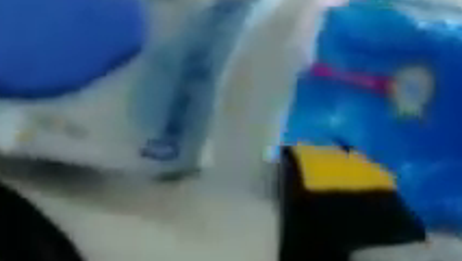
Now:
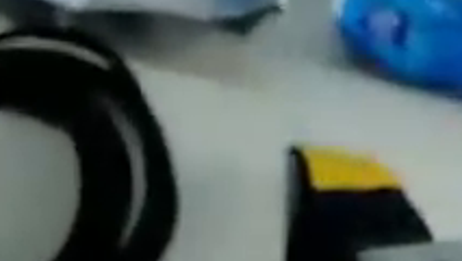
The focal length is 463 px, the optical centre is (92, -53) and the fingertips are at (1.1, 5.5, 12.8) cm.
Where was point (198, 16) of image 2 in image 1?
[124, 169]
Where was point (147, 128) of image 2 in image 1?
out of view
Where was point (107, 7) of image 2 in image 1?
[35, 154]
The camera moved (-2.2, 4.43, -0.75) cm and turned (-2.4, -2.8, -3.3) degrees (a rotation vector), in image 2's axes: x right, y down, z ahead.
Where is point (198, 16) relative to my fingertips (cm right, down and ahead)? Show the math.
In image 1: (124, 169)
Lens distortion: too large to triangulate
Estimated depth: about 15.0 cm
Right of the camera = (x - centre x) * depth / focal length = (198 - 92) * 15.0 / 463 = 3.4 cm
Down from the camera = (y - centre y) * depth / focal length = (16 - (-53)) * 15.0 / 463 = 2.2 cm
Offset = (right, down, depth) - fingertips = (3.4, 2.2, 15.0) - (1.1, 5.5, 12.8) = (2.3, -3.3, 2.2) cm
Would closing now pinch that exact spot? no
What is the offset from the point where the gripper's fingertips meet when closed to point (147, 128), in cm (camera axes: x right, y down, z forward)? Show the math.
In image 1: out of view, so can't triangulate
Estimated depth: about 13.2 cm
Right of the camera: about 1.7 cm
Down from the camera: about 5.5 cm
Offset = (right, down, depth) - fingertips = (1.7, 5.5, 13.2) - (1.1, 5.5, 12.8) = (0.6, 0.0, 0.4) cm
Would closing now pinch that exact spot? yes
